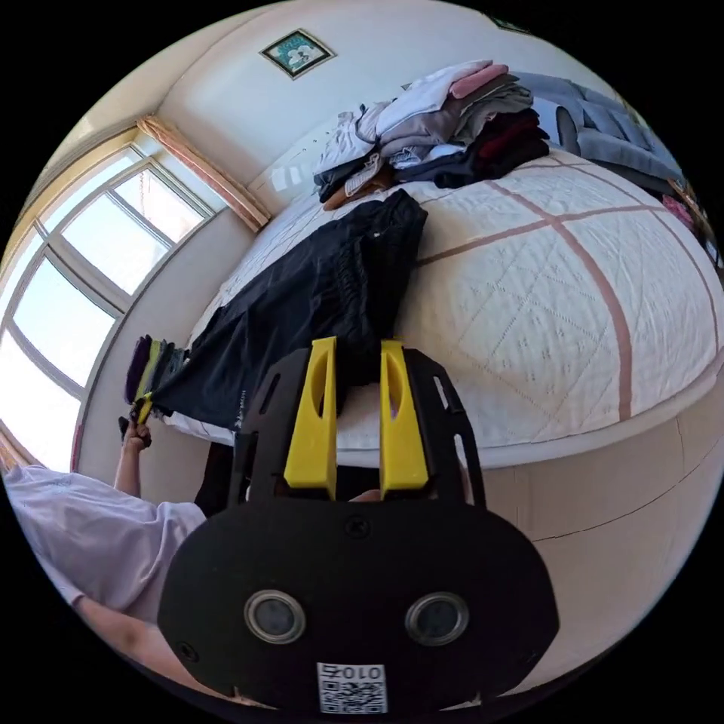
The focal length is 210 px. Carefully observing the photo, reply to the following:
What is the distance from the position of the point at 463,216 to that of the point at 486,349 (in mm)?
178

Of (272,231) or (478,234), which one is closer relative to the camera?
(478,234)

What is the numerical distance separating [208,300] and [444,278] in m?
1.701

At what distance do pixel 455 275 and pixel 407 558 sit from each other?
18.5 centimetres

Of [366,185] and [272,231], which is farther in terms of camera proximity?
[272,231]

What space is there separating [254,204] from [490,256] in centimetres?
234.0

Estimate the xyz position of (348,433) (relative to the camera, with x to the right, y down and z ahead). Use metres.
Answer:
(-0.015, 0.062, 0.201)

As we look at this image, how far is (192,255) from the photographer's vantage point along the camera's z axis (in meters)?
1.176

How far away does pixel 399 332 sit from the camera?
6.89 inches

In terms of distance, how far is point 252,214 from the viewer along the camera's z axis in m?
1.501

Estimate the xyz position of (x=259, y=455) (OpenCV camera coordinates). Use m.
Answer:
(-0.036, 0.030, 0.065)

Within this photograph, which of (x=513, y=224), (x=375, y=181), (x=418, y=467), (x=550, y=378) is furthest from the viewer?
(x=375, y=181)

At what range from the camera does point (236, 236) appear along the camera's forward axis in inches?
58.43

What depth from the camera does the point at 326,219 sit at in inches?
20.44

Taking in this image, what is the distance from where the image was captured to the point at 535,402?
0.364ft

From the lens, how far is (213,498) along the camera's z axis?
0.374m

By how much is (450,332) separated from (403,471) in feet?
0.373

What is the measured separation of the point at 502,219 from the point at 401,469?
242mm

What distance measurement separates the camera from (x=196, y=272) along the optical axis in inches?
47.31

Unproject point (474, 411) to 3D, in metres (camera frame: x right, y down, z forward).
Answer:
(0.077, 0.029, 0.133)

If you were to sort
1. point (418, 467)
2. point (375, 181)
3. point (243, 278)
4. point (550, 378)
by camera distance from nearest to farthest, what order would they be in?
point (418, 467) < point (550, 378) < point (375, 181) < point (243, 278)

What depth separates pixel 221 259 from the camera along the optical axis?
136.7 cm

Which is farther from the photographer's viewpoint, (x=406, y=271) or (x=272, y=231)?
(x=272, y=231)
